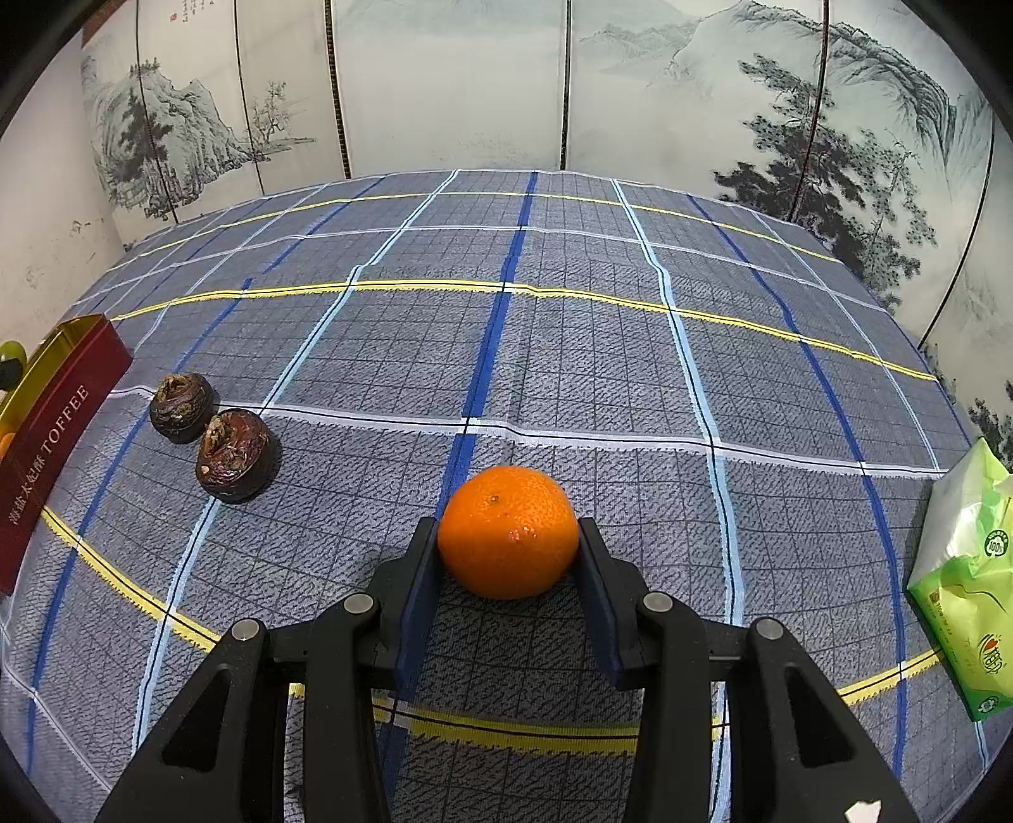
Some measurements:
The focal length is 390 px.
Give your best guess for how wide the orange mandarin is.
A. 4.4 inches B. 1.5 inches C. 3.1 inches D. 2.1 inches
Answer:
B
